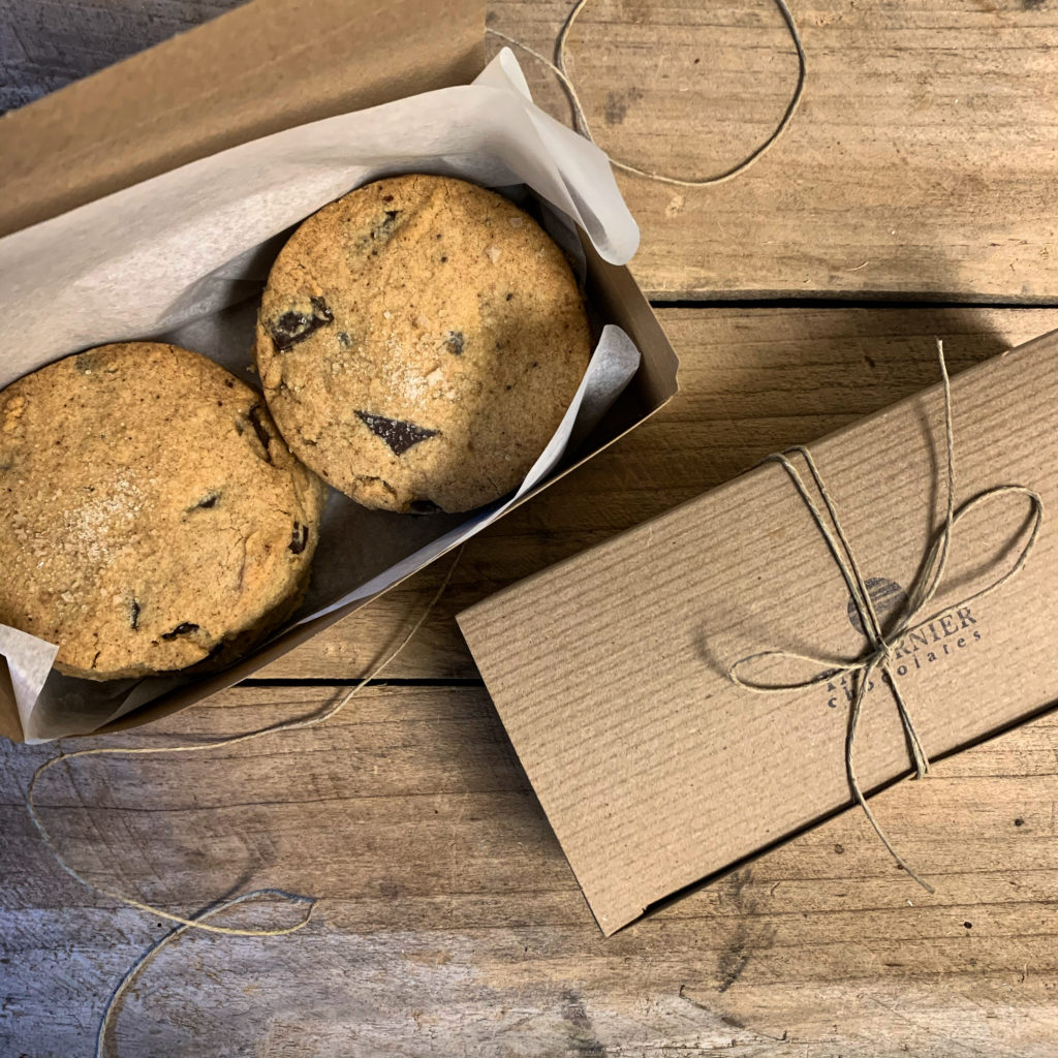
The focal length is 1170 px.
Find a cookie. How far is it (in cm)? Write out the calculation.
Position in the image: (422, 343)
Opposite edges: (402, 508), (440, 178)
Size in pixels = √((440 - 402)² + (508 - 178)²) = 332 px
True size ≈ 7.1 cm
Depth = focal length · true size / size in pixels = 1170 · 7.1 / 332 = 25.0 cm
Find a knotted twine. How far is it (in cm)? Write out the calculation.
Position in the image: (868, 607)
Opposite edges: (854, 801), (939, 344)
Size in pixels = √((939 - 854)² + (801 - 344)²) = 465 px
True size ≈ 9.8 cm
Depth = focal length · true size / size in pixels = 1170 · 9.8 / 465 = 24.7 cm
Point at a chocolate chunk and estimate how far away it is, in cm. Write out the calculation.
Position in the image: (395, 432)
Opposite edges: (356, 416), (433, 436)
Size in pixels = √((433 - 356)² + (436 - 416)²) = 80 px
True size ≈ 1.7 cm
Depth = focal length · true size / size in pixels = 1170 · 1.7 / 80 = 24.9 cm
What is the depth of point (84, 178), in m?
0.222
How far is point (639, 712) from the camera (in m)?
0.248
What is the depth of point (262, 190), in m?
0.247
